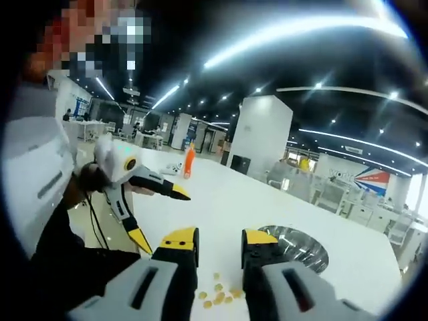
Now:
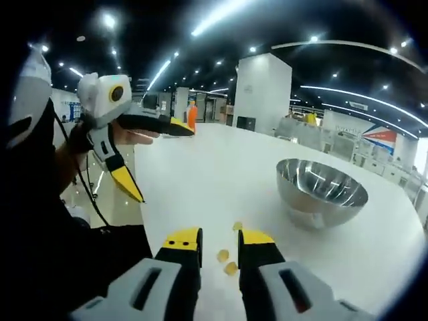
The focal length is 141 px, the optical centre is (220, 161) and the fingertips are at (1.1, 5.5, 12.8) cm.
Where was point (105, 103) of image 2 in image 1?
[121, 172]
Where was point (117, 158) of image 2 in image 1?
[131, 220]
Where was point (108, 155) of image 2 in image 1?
[124, 216]
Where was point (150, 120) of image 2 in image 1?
[155, 184]
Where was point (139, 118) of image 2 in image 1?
[146, 180]
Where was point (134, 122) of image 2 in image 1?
[141, 183]
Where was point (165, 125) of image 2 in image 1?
[167, 190]
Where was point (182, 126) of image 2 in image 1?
[182, 193]
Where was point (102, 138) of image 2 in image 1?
[117, 198]
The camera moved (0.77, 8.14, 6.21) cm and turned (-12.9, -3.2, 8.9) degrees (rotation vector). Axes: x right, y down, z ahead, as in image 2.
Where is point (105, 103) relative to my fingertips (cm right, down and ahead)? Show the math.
Match in image 1: (121, 172)
Lens distortion: too large to triangulate
Depth ~ 13.4 cm
Right of the camera ~ -15.8 cm
Down from the camera ~ -7.9 cm
From the fingertips = (right, down, depth) - fingertips = (-15.8, -7.9, 13.4) - (1.1, 5.5, 12.8) = (-16.9, -13.4, 0.6) cm
Would the fingertips close on that exact spot? no
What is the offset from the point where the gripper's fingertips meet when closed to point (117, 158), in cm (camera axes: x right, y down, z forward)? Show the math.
Match in image 1: (131, 220)
Lens distortion: too large to triangulate
Depth ~ 13.7 cm
Right of the camera ~ -12.5 cm
Down from the camera ~ -0.4 cm
From the fingertips = (right, down, depth) - fingertips = (-12.5, -0.4, 13.7) - (1.1, 5.5, 12.8) = (-13.6, -5.9, 0.9) cm
Would the fingertips close on that exact spot? no
